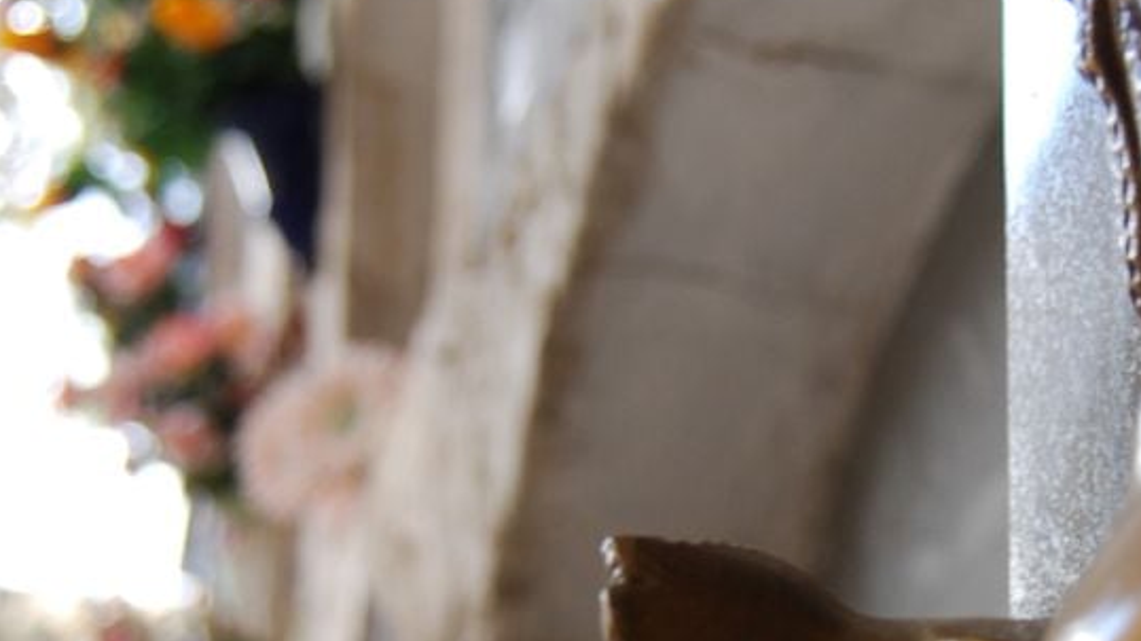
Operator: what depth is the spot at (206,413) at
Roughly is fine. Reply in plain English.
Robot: Measured from the camera, the spot at (206,413) is 17 feet away.
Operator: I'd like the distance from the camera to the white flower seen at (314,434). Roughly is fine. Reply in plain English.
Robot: Relative to the camera, the white flower seen at (314,434) sits at a depth of 14 feet.
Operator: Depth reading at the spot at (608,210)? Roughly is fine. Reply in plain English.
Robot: The spot at (608,210) has a depth from the camera of 10 feet.
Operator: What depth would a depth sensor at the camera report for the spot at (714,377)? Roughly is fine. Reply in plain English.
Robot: The spot at (714,377) lies at roughly 10 feet from the camera.
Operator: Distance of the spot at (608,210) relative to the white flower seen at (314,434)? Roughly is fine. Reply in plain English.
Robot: The estimated distance from the spot at (608,210) to the white flower seen at (314,434) is 4 feet.
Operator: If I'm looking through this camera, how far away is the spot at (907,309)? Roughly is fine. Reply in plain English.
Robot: The z-distance from the camera to the spot at (907,309) is 10 feet.
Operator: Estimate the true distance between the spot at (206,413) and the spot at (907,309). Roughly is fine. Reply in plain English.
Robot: A straight line from the spot at (206,413) to the spot at (907,309) would be 7 feet long.
